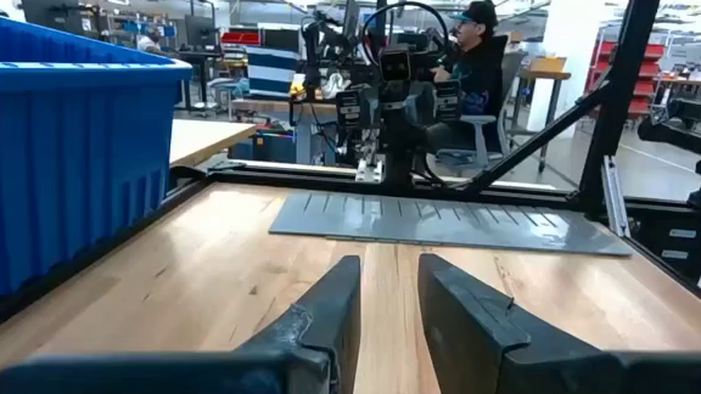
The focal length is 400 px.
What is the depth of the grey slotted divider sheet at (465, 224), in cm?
66.2
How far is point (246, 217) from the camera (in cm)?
62.7
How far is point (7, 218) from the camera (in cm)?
33.7
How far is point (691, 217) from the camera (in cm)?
73.8
